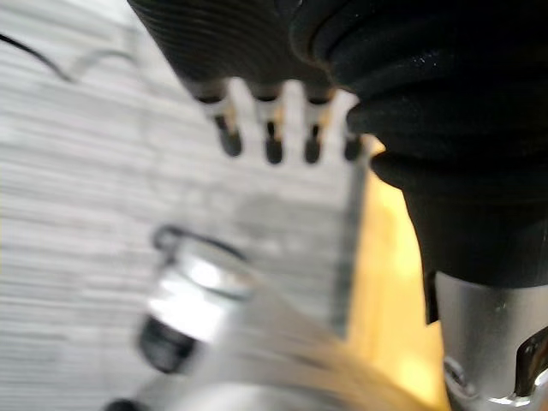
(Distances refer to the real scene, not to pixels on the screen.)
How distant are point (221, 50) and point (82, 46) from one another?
612mm

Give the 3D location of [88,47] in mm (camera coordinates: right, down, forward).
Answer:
(-374, -322, 500)

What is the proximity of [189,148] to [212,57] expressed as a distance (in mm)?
492

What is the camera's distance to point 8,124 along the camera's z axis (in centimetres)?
44.6

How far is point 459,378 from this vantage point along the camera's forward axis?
0.07 m

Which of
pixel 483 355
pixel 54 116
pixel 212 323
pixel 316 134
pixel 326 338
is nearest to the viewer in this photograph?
pixel 483 355

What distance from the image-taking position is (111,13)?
20.49 inches

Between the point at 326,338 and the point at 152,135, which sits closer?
the point at 326,338

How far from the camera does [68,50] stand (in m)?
0.49

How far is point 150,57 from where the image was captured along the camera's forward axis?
535 mm

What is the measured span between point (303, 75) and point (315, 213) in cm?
52.1

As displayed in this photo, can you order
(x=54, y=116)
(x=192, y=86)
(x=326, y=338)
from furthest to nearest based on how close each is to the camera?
(x=54, y=116), (x=326, y=338), (x=192, y=86)

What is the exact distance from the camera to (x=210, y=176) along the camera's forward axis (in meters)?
0.55

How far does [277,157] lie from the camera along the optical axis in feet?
0.60

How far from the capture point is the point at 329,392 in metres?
0.14

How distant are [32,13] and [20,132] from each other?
23.7cm

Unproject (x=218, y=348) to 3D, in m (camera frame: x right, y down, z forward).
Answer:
(-0.047, 0.102, 0.195)

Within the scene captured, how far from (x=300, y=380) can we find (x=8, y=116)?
63.1 cm

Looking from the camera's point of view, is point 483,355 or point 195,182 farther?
point 195,182

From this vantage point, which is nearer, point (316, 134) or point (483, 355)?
point (483, 355)

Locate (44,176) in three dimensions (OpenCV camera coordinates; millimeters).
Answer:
(-419, -65, 456)

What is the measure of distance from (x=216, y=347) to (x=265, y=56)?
195 mm

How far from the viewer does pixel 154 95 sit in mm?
530
